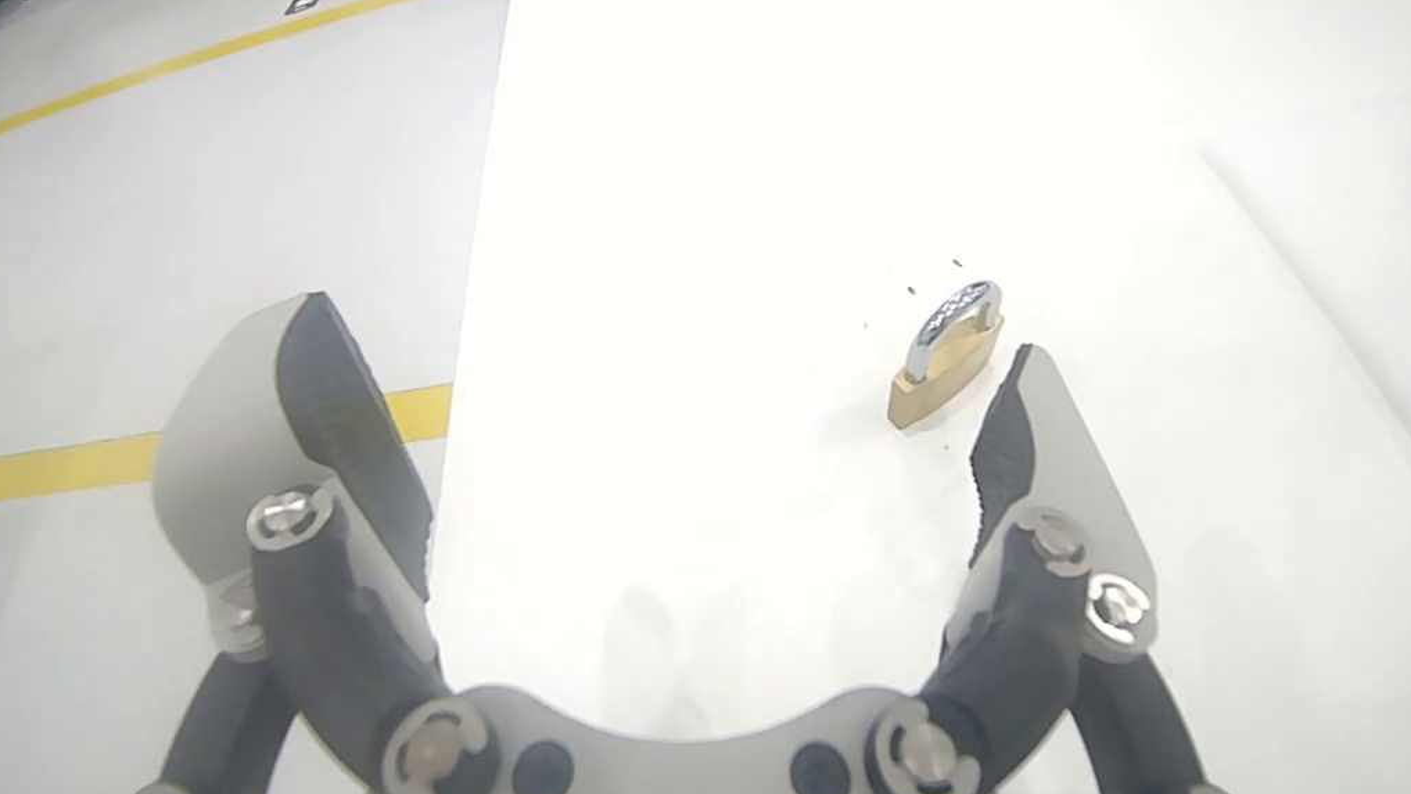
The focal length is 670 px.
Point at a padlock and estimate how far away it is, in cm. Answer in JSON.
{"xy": [948, 360], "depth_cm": 21.8}
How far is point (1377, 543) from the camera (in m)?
0.189
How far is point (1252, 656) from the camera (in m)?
0.184
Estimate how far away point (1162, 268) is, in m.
0.251
